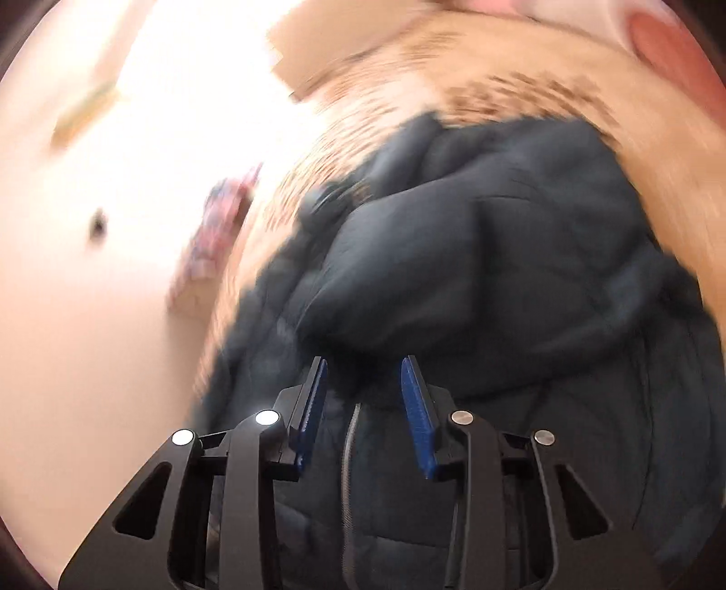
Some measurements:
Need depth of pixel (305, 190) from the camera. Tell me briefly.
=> The distance from the camera to pixel (305, 190) is 562 mm.
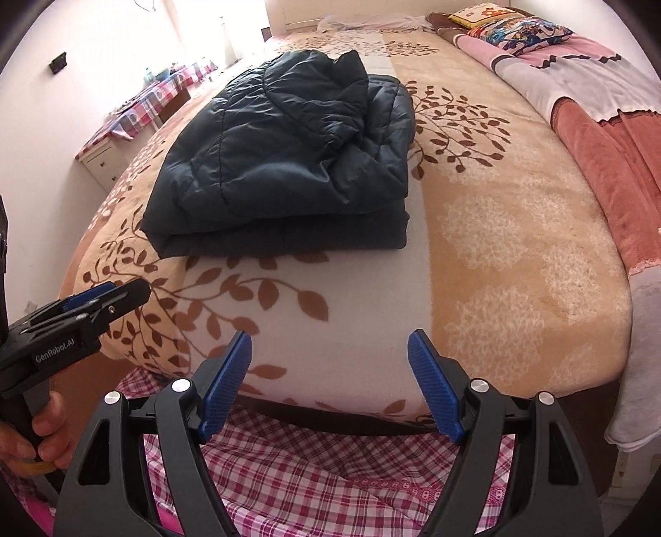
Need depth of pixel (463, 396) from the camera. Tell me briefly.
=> The distance from the camera to pixel (463, 396) is 69 mm.
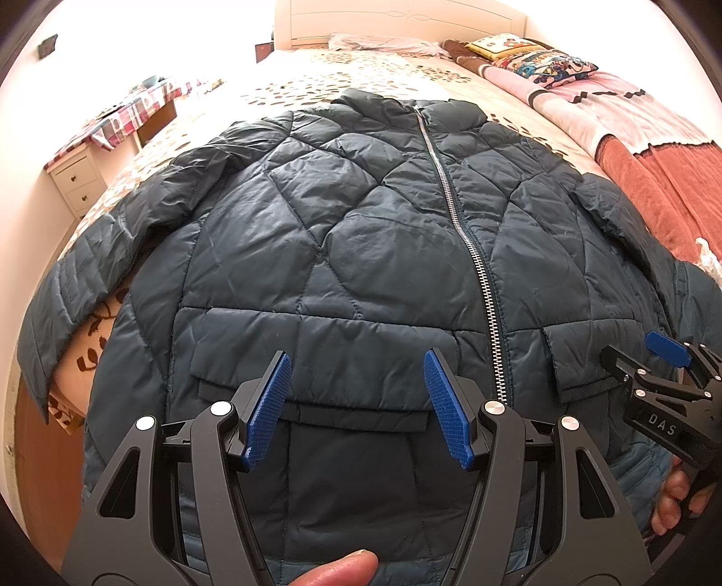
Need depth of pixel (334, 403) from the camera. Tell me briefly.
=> The distance from the camera to pixel (334, 403) is 127 mm.
